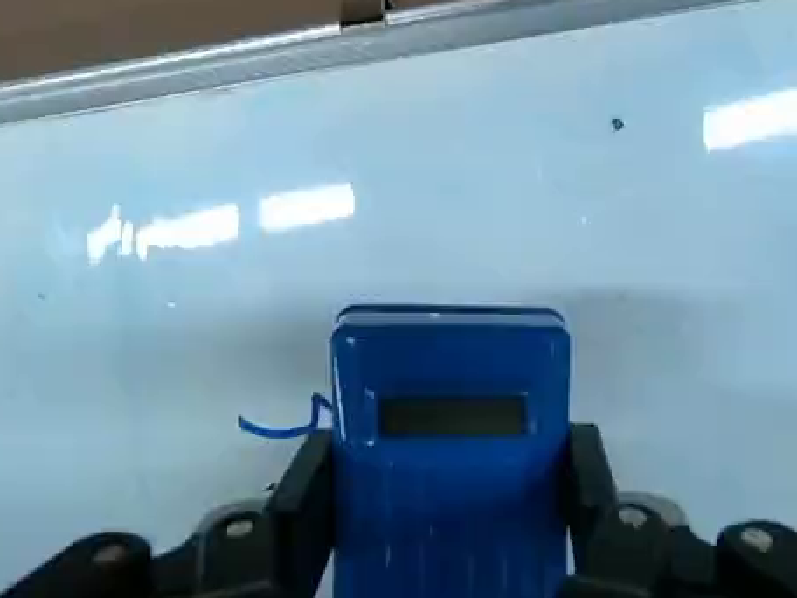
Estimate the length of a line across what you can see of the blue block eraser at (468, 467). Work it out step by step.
True size: about 4.6 cm
Endpoints: (334, 467), (558, 467)
Size in the image = 558 - 334 = 224 px
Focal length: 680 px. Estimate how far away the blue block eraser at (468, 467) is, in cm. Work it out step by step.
Depth = focal length * true size / size in the image = 680 * 4.6 / 224 = 14.0 cm
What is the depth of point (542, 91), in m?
0.222
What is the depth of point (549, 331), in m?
0.142
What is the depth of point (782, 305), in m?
0.208
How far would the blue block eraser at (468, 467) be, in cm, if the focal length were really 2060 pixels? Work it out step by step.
Depth = focal length * true size / size in the image = 2060 * 4.6 / 224 = 42.3 cm
